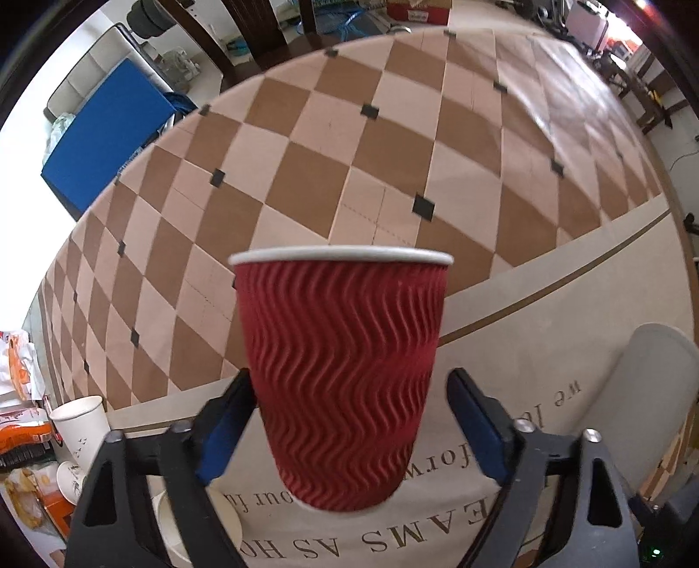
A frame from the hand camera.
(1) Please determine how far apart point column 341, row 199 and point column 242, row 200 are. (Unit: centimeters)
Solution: Roughly 6.5 cm.
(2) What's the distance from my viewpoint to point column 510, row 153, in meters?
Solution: Roughly 0.141 m.
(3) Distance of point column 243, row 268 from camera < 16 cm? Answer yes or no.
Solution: Yes.
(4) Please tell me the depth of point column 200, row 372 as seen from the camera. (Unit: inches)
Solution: Roughly 6.1 in.
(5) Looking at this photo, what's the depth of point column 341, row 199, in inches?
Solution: Roughly 5.9 in.
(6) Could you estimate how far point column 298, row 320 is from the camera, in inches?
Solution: Roughly 2.9 in.
